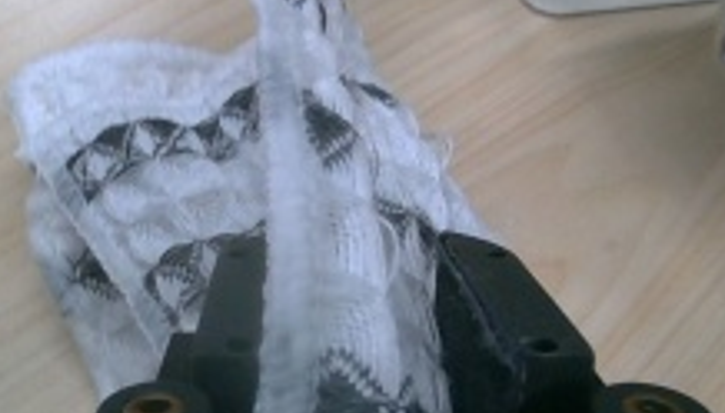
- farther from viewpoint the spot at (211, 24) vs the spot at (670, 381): the spot at (211, 24)
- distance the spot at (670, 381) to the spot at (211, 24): 150 mm
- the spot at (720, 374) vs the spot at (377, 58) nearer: the spot at (720, 374)
